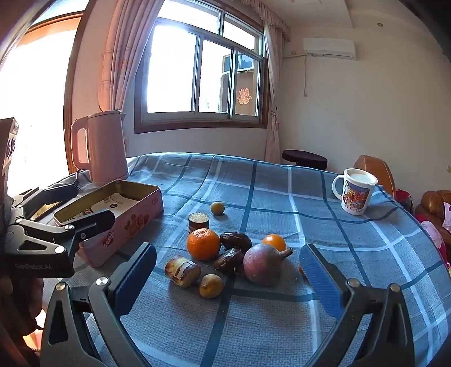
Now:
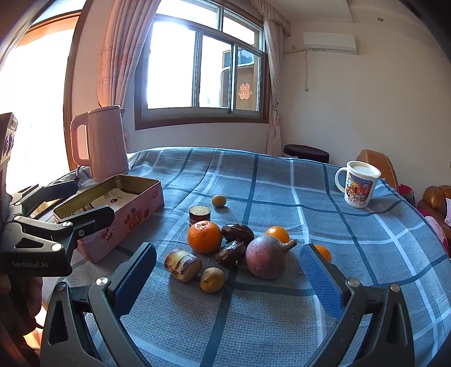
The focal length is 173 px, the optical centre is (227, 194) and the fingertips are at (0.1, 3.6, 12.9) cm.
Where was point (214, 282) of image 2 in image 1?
[213, 288]
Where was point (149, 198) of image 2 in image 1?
[149, 204]
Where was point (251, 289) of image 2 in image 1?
[248, 295]
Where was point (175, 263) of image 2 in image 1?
[175, 270]
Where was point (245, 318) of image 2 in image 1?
[243, 323]
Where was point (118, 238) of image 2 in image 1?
[118, 244]
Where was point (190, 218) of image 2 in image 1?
[189, 226]
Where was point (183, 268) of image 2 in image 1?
[183, 275]
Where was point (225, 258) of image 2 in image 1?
[223, 265]
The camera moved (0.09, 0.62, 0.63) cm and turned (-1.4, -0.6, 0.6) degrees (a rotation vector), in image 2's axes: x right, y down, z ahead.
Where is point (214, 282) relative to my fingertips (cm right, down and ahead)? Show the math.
In image 1: (213, 288)
Lens distortion: too large to triangulate
Depth ≈ 16.3 cm
Right of the camera ≈ -1.3 cm
Down from the camera ≈ 9.1 cm
Offset = (right, down, depth) − fingertips = (-1.3, 9.1, 16.3) − (0.1, 3.6, 12.9) = (-1.4, 5.5, 3.4) cm
Between the fingers? no
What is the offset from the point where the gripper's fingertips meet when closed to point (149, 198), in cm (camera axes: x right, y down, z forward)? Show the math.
In image 1: (149, 204)
Lens distortion: small
With the camera's turn undone = (149, 204) rotated by (1.4, 0.6, -0.6) degrees = (151, 201)
Disparity in y = 201 − 198 = 3 px, too small to triangulate
Depth ≈ 29.0 cm
Right of the camera ≈ -14.1 cm
Down from the camera ≈ 0.7 cm
Offset = (right, down, depth) − fingertips = (-14.1, 0.7, 29.0) − (0.1, 3.6, 12.9) = (-14.2, -2.9, 16.1) cm
Between the fingers? no
